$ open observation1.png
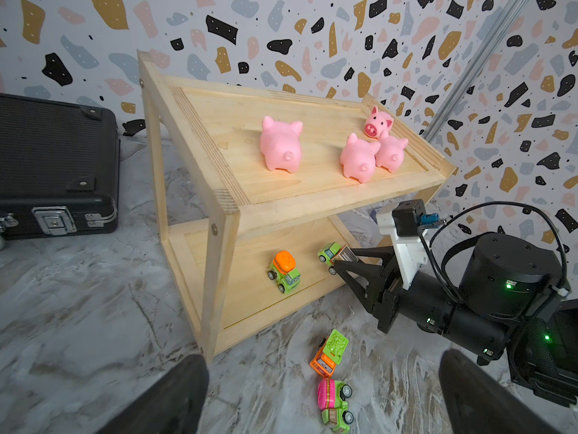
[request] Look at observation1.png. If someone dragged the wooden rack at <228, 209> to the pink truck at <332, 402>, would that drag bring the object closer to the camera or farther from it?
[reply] farther
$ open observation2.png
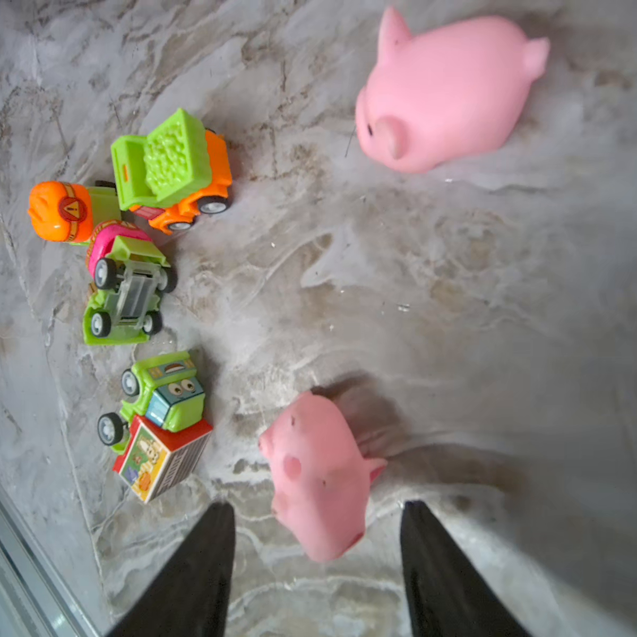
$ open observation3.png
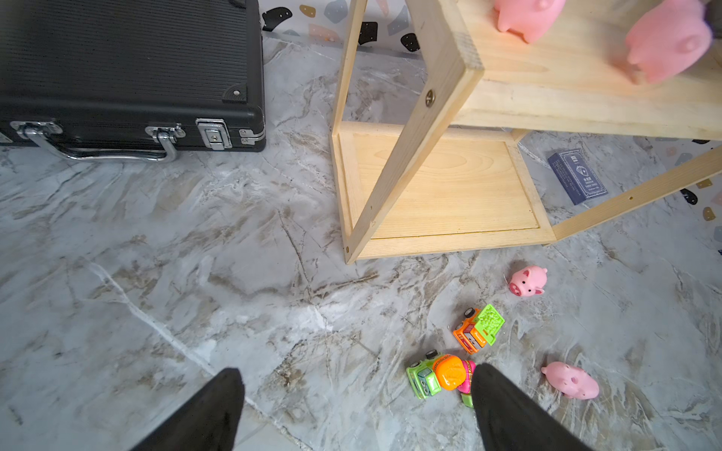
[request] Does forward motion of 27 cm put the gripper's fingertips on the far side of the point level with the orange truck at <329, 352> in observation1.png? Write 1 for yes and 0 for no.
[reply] 1
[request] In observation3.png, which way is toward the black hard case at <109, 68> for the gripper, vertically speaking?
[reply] up
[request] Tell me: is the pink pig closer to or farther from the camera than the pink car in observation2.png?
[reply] closer
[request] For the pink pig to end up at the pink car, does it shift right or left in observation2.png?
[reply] left
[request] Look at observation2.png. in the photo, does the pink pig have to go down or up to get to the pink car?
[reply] up
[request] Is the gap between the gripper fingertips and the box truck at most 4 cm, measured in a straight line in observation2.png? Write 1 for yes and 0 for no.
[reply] 0
